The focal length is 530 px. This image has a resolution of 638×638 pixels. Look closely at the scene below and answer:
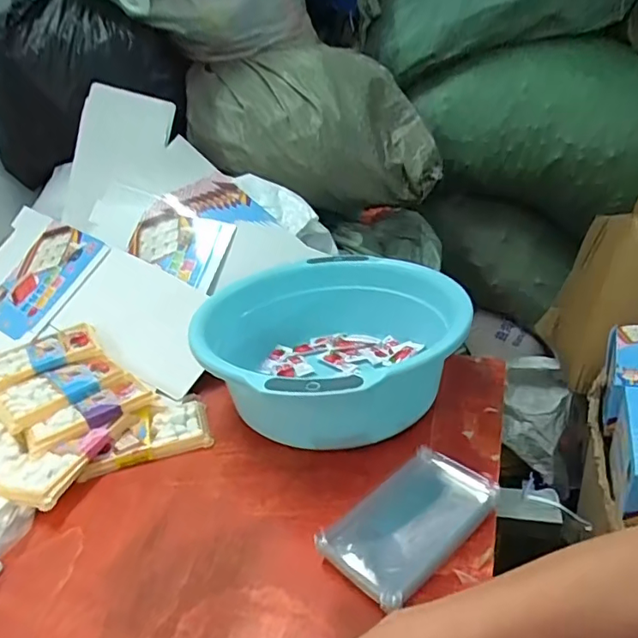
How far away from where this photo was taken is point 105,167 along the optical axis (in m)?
0.812

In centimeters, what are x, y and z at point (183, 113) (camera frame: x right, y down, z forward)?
(-21.7, -32.7, 84.7)

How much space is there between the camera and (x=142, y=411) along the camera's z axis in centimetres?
60.2

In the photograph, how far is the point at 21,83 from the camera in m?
0.810

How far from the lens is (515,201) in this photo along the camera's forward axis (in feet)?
3.568

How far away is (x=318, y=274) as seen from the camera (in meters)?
0.685

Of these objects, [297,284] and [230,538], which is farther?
[297,284]

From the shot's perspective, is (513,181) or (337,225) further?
(513,181)

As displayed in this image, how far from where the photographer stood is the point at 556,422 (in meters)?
1.015

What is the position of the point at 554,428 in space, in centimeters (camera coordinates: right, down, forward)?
(45.1, 21.0, 101.9)

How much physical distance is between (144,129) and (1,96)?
0.796 feet

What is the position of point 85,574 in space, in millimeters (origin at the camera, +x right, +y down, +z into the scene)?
(-191, 209, 435)

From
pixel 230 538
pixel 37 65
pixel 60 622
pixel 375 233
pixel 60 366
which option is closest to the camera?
pixel 60 622

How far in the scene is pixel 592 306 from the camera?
93.3 centimetres

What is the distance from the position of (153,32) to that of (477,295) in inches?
33.37

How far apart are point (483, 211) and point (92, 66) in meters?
0.768

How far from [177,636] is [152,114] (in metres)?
0.701

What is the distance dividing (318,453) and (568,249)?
0.937 m

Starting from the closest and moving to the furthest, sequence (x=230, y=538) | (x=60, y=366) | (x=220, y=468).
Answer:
(x=230, y=538) → (x=220, y=468) → (x=60, y=366)

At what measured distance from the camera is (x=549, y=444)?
1030mm

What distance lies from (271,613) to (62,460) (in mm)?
262

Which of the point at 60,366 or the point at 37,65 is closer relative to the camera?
the point at 60,366

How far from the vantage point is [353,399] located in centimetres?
45.1
